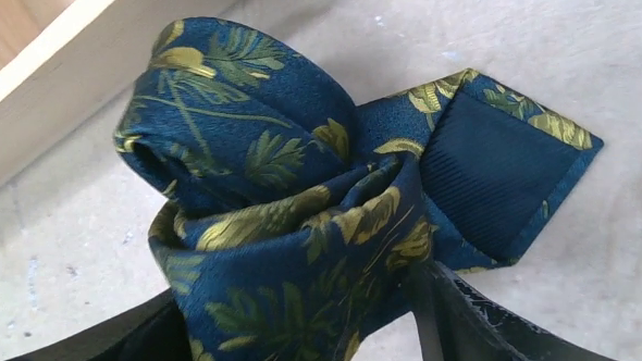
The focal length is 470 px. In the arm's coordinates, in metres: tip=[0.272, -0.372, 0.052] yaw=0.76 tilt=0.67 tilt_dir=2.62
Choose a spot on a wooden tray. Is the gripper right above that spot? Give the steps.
Wooden tray: pixel (25, 10)
Where the gripper would land: (324, 272)
Gap right in the picture ≈ -0.134 m
Gap up in the picture ≈ 0.089 m
Picture right, in the arm's axes = (cos(yaw), sin(yaw)) = (cos(0.76), sin(0.76)) = (0.725, 0.689)
Picture up, in the arm's axes = (-sin(yaw), cos(yaw)) = (-0.689, 0.725)
Move = gap right × picture right + gap up × picture up = -0.134 × (0.725, 0.689) + 0.089 × (-0.689, 0.725) = (-0.158, -0.028) m
Goal = tip + move = (0.272, -0.372) + (-0.158, -0.028) = (0.114, -0.400) m
Length of the move = √((-0.158)² + (-0.028)²) = 0.160 m
Lined up (within 0.02 m)? 0.160 ≥ 0.02, so no
